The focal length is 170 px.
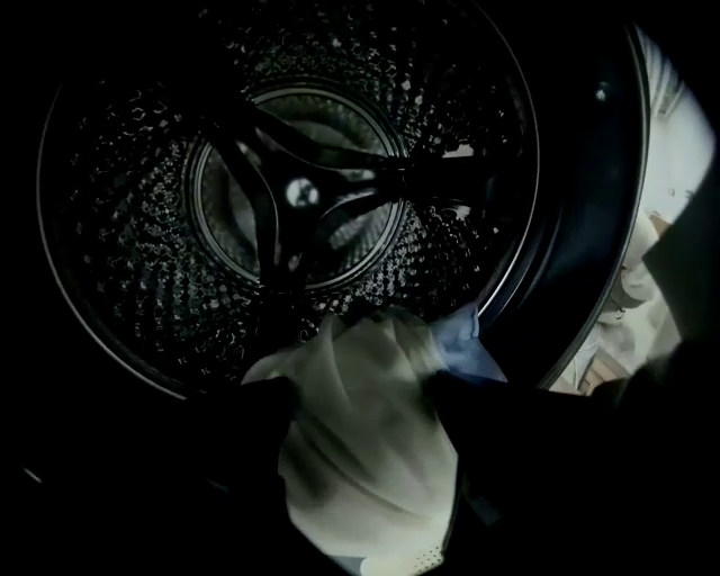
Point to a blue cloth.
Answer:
(467, 343)

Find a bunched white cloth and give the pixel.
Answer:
(367, 484)

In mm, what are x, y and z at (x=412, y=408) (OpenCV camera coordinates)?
(31, 74, 92)

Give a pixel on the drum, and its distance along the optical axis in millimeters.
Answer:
(293,191), 316 millimeters

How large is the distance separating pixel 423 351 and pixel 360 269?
0.391 metres

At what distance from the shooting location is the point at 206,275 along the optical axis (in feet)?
0.846

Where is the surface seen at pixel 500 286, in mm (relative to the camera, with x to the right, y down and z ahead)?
(134, -4, 139)

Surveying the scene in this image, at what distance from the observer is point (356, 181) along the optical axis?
34.6cm

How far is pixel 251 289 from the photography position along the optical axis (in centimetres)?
35.2

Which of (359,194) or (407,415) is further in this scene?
(359,194)

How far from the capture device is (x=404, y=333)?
108 mm

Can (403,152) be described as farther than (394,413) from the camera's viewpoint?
Yes

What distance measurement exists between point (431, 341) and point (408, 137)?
0.417 m

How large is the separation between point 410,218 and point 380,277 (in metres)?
0.168

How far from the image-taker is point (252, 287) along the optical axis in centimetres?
36.1

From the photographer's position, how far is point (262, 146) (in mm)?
240

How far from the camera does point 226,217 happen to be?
11.30 inches

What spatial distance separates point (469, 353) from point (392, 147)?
1.409 ft

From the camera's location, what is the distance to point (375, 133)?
0.296 meters

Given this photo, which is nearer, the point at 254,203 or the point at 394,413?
the point at 394,413
